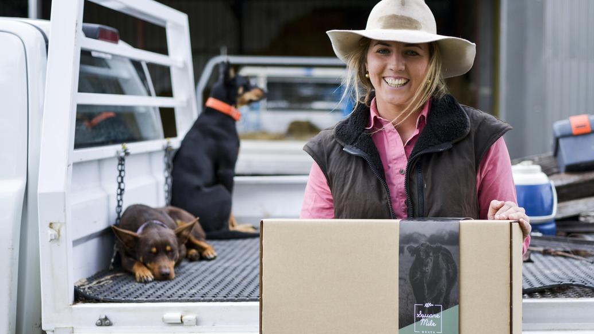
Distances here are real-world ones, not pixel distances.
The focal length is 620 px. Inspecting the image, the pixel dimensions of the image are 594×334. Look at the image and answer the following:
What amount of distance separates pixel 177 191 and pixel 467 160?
2489 millimetres

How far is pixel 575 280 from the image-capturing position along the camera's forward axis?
236 cm

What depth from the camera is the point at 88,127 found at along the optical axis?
2.97 metres

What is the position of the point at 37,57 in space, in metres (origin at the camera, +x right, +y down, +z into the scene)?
(-1.01, -0.43, 2.44)

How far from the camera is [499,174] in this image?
189cm

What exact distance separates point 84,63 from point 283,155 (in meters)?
3.23

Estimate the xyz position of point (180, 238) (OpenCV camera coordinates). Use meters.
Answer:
(-0.61, 0.38, 3.28)

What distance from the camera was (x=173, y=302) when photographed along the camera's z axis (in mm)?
2218

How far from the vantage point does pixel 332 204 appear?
2.04m

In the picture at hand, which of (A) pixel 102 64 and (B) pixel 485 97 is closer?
(A) pixel 102 64

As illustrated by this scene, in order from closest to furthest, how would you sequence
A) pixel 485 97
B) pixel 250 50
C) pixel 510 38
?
pixel 510 38, pixel 485 97, pixel 250 50

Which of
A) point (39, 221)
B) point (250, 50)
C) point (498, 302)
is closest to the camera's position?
point (498, 302)

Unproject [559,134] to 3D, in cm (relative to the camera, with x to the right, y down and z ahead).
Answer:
(162, -20, 375)

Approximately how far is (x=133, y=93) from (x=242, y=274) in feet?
4.26

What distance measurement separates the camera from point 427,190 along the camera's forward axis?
1834 millimetres

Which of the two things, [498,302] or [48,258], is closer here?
[498,302]

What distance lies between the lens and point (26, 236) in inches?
92.3

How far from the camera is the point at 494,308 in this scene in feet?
4.96

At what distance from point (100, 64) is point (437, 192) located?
6.69 feet

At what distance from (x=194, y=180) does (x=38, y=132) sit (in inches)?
66.9

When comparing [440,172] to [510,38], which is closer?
[440,172]

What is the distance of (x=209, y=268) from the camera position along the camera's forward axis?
311 cm

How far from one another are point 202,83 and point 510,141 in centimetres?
350
